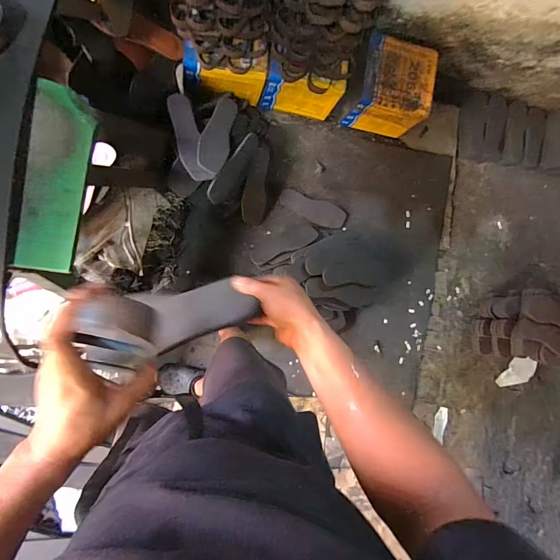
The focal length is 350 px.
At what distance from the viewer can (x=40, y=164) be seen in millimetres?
459

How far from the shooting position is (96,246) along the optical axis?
0.919 meters

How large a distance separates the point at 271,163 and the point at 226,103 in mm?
263

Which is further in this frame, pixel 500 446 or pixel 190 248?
pixel 500 446

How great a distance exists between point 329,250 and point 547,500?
4.710 ft

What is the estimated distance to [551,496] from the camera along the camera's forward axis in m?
1.530

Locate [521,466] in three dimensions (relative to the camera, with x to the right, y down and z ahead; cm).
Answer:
(104.2, 80.5, 152.4)

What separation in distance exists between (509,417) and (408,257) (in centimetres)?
84.0

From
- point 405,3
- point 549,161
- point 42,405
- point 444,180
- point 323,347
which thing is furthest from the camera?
point 549,161

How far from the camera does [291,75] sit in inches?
43.07

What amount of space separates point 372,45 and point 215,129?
58.7 centimetres

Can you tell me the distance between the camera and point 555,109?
1445 mm

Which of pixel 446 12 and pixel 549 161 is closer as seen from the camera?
pixel 446 12

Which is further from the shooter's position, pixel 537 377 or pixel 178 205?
pixel 537 377

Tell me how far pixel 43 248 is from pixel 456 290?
1.473 metres

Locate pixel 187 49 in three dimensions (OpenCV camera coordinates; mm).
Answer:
(-267, -670, 1024)

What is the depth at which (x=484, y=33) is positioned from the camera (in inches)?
44.17

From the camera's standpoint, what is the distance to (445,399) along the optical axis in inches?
57.23

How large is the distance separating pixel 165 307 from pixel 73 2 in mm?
876

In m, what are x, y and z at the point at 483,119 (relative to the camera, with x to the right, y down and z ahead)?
(0.841, -0.667, 1.463)

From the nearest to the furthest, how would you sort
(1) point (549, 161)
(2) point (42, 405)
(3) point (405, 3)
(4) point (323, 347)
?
(2) point (42, 405) → (4) point (323, 347) → (3) point (405, 3) → (1) point (549, 161)

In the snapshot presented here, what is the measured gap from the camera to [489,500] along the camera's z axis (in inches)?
57.43

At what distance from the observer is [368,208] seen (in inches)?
55.27
